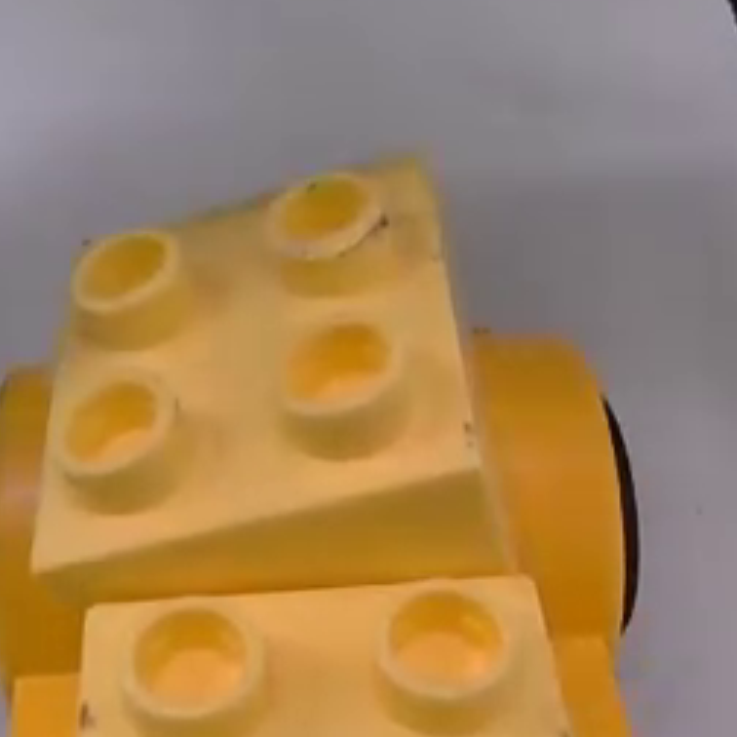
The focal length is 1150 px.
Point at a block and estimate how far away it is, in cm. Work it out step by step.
Position in the image: (264, 402)
Edge pixels: (53, 396), (467, 366)
Size in pixels = √((467 - 53)² + (396 - 366)²) = 415 px
Real size ≈ 3.3 cm
Distance from the camera = focal length · real size / size in pixels = 1150 · 3.3 / 415 = 9.1 cm
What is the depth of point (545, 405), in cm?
10.5
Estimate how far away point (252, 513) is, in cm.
8.3
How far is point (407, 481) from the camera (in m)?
0.082
